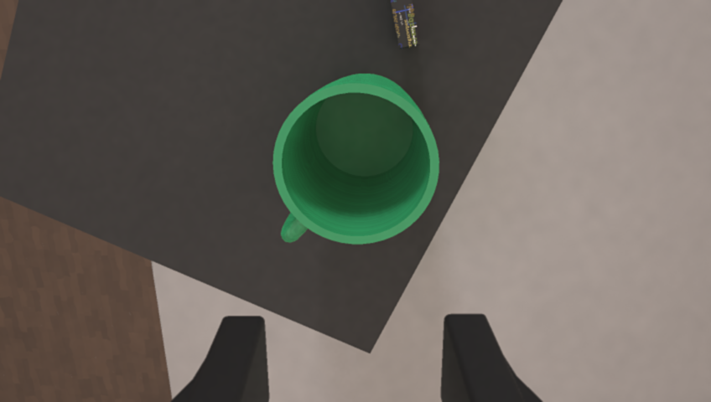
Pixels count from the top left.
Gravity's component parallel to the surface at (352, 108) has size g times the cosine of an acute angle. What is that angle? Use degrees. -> 90 degrees
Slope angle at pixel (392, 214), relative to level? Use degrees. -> 88 degrees
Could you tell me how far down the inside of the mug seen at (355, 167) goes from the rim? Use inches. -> 4.0 inches
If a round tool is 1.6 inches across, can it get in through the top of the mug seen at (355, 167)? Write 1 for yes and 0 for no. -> 1
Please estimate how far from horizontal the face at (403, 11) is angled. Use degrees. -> 0 degrees
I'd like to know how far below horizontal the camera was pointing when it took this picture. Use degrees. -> 71 degrees
